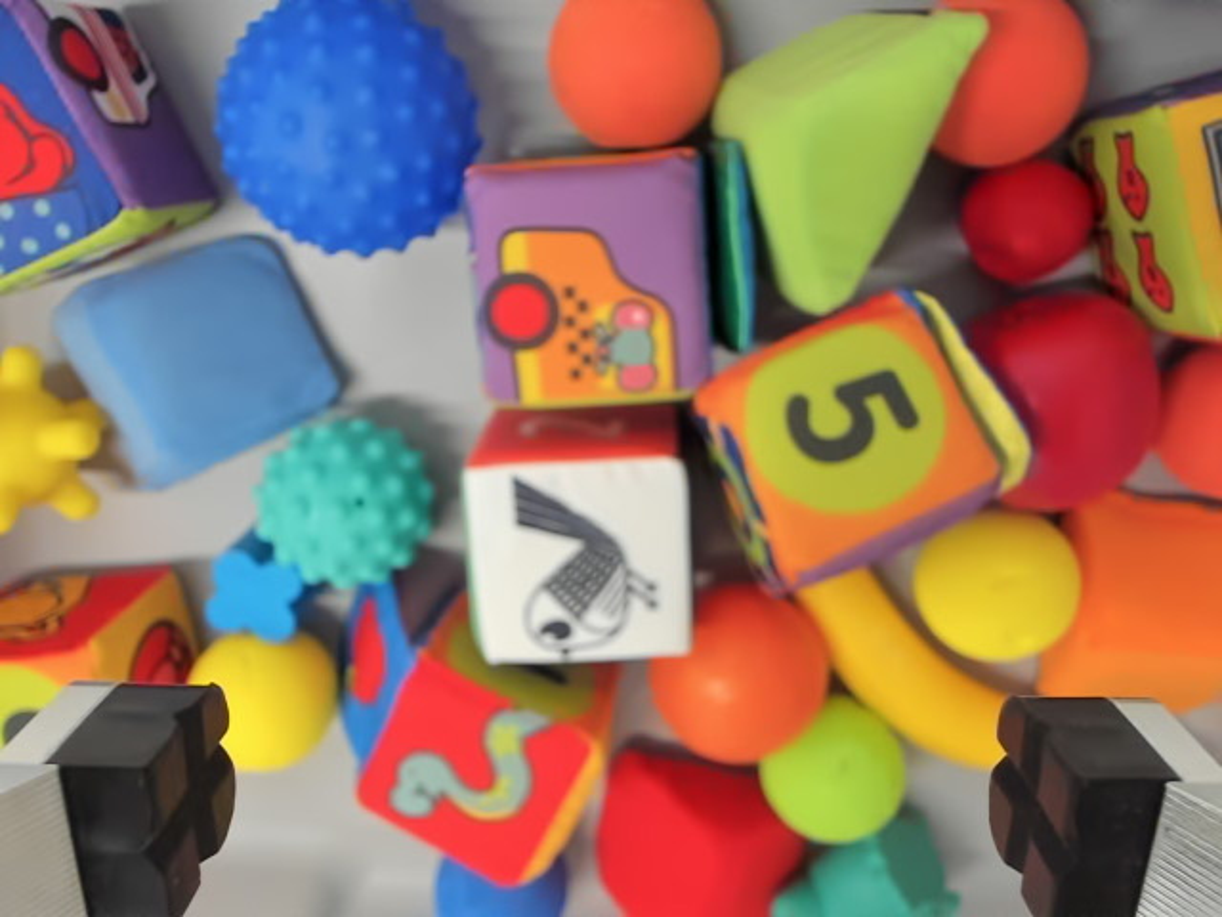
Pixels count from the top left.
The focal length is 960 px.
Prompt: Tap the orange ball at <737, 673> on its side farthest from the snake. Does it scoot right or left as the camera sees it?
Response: left

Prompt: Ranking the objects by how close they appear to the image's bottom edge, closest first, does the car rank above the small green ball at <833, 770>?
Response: no

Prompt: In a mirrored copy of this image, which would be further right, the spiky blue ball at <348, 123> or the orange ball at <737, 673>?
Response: the spiky blue ball

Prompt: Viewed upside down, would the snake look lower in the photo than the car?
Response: no

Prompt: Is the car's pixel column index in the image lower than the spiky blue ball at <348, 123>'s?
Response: no

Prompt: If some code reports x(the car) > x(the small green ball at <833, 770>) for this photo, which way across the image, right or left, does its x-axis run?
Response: left

